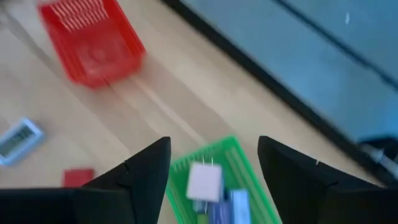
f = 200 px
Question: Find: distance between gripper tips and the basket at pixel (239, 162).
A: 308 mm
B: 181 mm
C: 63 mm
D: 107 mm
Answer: B

